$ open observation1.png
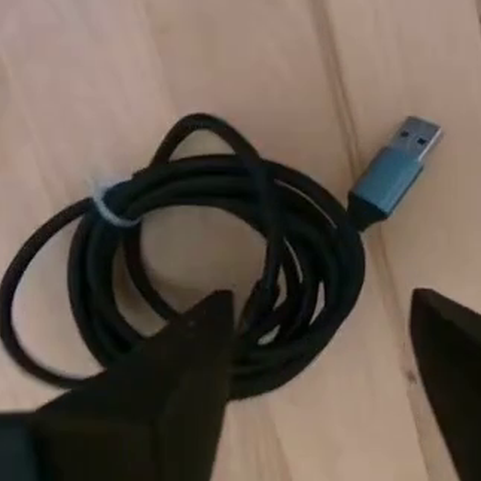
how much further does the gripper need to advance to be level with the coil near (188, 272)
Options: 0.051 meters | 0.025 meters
0.051 meters
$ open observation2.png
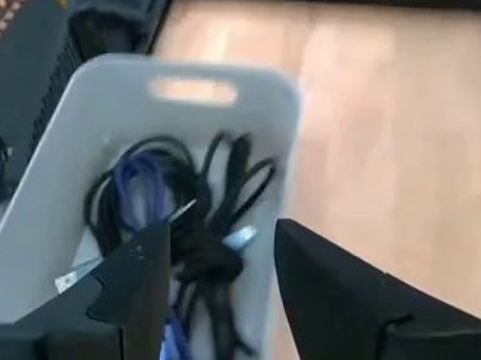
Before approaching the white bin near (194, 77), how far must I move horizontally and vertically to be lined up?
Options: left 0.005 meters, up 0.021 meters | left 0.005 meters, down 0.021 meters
left 0.005 meters, up 0.021 meters
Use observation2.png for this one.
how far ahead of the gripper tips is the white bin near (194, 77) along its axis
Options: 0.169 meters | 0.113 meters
0.169 meters
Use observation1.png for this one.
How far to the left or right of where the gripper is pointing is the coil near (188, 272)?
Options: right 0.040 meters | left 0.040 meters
left 0.040 meters
